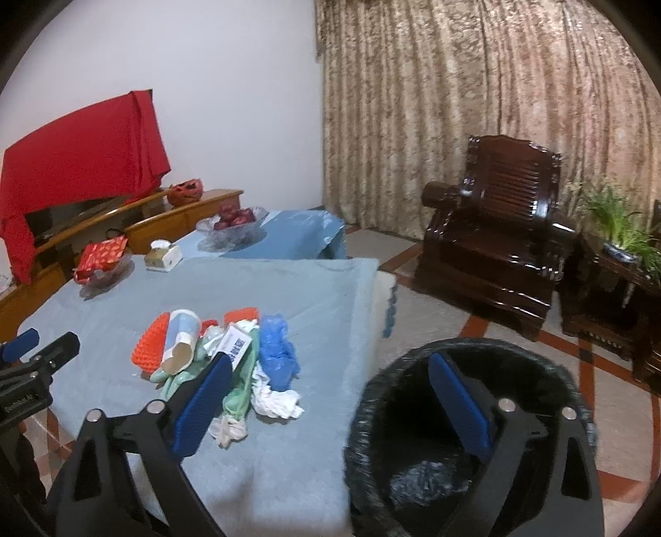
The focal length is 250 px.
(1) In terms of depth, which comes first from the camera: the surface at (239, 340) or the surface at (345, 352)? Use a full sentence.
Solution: Of the surface at (239, 340) and the surface at (345, 352), the camera is closer to the surface at (239, 340).
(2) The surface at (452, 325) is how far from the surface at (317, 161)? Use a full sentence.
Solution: Measured in 3D, the distance from the surface at (317, 161) to the surface at (452, 325) is 85.7 in.
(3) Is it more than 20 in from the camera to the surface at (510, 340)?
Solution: Yes
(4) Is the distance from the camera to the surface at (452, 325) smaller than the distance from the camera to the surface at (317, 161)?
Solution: Yes
